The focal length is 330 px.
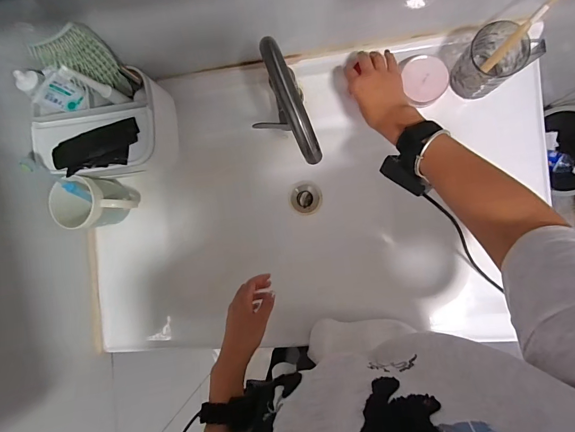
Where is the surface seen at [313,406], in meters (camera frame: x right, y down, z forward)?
(0.023, 0.164, 0.287)

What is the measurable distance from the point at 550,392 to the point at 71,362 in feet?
2.196

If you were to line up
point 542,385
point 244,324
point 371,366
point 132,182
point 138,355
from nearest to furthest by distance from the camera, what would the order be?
point 542,385
point 371,366
point 244,324
point 132,182
point 138,355

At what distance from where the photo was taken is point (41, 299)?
524 millimetres

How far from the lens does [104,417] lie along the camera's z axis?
2.208ft

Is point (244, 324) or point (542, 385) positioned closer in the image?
point (542, 385)

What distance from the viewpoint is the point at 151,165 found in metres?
0.587

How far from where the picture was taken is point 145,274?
61.6 cm

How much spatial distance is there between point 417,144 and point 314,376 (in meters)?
0.286

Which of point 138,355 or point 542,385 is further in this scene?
point 138,355

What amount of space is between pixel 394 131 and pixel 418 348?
264mm

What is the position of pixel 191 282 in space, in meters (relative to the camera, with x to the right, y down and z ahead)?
(-0.181, 0.125, 0.631)

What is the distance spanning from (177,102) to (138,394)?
65.2 centimetres

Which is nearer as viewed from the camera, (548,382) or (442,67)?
(548,382)

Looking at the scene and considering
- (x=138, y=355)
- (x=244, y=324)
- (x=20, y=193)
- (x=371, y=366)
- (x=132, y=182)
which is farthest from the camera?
(x=138, y=355)

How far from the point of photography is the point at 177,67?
57.6 cm

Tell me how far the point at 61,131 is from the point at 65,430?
0.503 m

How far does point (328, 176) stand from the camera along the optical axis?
71.4cm

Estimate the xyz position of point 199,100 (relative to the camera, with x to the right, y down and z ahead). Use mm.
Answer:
(-159, -207, 599)

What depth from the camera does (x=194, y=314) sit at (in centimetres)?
62.9

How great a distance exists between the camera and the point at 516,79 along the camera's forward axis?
0.546m

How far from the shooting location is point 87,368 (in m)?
0.623

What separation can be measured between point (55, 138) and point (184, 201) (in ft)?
0.726
